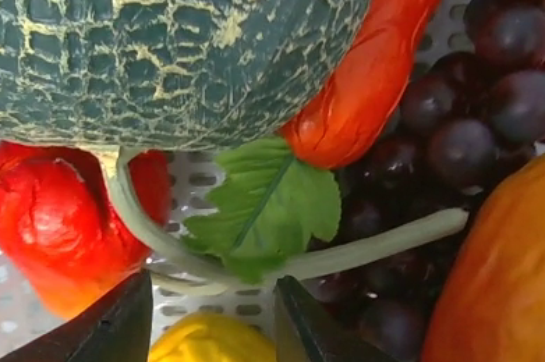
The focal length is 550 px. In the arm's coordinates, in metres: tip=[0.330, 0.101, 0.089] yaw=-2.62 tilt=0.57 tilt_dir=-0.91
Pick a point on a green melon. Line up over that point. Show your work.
Green melon: pixel (77, 17)
Going straight down, the gripper lands at: (216, 268)
Offset right in the picture ≈ -0.013 m
Offset up in the picture ≈ 0.068 m
Picture right, in the arm's axes = (cos(yaw), sin(yaw)) = (cos(-2.62), sin(-2.62)) = (-0.867, -0.498)
Picture up, in the arm's axes = (-sin(yaw), cos(yaw)) = (0.498, -0.867)
Move = offset right · picture right + offset up · picture up = -0.013 · (-0.867, -0.498) + 0.068 · (0.498, -0.867) = (0.045, -0.052) m
New position = tip + move = (0.330, 0.101) + (0.045, -0.052) = (0.375, 0.049) m
Length of the move = √(0.045² + (-0.052)²) = 0.069 m
Lined up before moving (within 0.02 m)? 0.069 ≥ 0.02, so no
